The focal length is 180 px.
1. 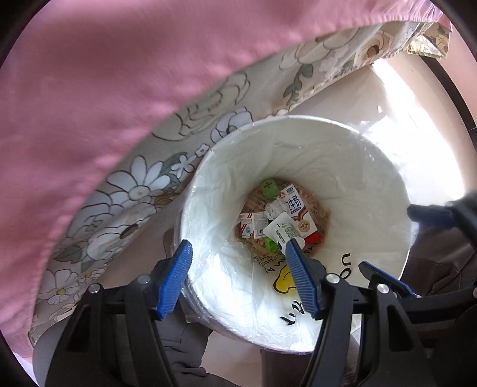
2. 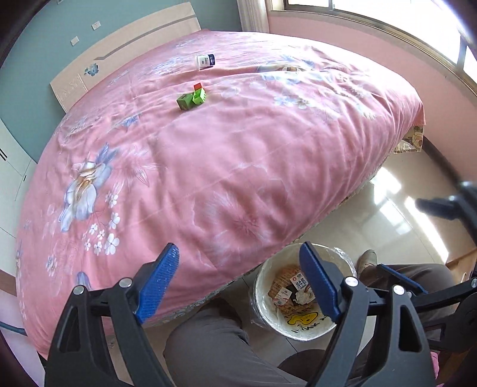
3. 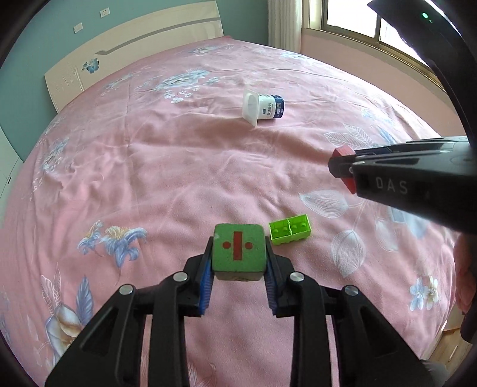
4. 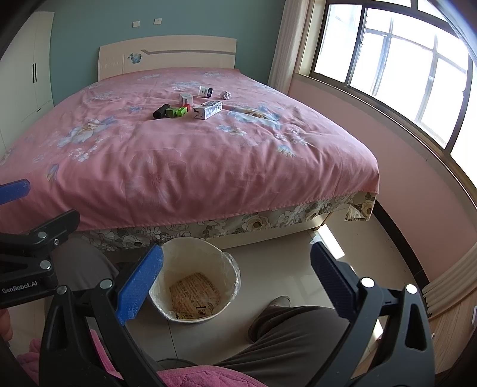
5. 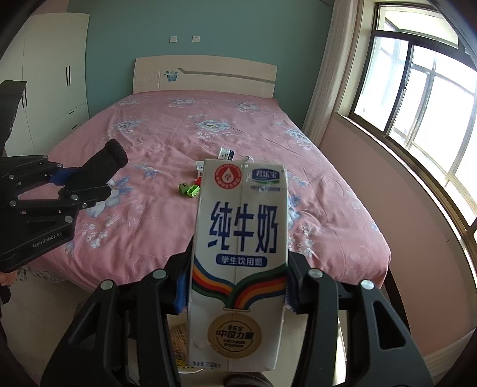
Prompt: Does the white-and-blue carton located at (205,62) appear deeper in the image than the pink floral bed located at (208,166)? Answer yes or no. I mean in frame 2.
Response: yes

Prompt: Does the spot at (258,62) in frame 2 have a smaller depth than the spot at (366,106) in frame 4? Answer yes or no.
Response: yes

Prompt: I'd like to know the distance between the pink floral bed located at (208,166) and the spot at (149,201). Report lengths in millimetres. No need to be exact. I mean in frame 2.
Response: 101 millimeters

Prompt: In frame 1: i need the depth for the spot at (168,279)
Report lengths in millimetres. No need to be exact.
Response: 80 millimeters

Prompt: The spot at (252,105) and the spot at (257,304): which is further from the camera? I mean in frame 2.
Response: the spot at (257,304)

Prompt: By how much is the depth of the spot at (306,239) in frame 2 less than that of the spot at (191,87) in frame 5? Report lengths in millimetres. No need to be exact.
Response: 1198 millimeters

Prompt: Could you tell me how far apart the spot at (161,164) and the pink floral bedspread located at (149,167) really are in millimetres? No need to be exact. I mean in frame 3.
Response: 24 millimeters

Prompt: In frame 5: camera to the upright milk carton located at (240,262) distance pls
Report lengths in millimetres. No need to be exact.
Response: 84 millimeters

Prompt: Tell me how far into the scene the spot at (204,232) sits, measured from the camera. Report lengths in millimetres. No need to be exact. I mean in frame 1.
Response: 196 millimeters

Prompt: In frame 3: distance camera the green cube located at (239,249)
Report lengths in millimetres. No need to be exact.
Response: 98 millimeters

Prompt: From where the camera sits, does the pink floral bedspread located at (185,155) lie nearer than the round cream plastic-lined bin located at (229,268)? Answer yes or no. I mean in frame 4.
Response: yes

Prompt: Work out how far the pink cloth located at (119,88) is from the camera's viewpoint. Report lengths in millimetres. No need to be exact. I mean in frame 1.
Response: 35 millimeters

